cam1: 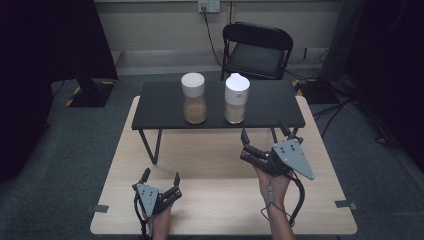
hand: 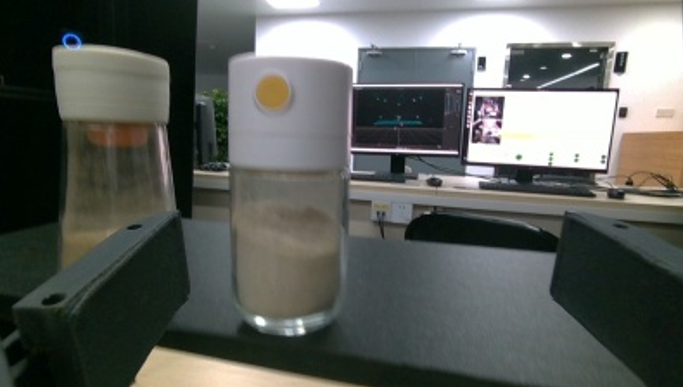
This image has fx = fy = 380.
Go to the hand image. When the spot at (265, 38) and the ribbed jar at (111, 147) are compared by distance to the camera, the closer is the ribbed jar at (111, 147).
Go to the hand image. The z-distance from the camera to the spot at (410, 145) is 6.2 feet.
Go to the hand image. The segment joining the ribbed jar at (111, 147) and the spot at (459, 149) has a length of 5.9 feet.
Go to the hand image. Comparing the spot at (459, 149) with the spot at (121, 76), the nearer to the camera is the spot at (121, 76).
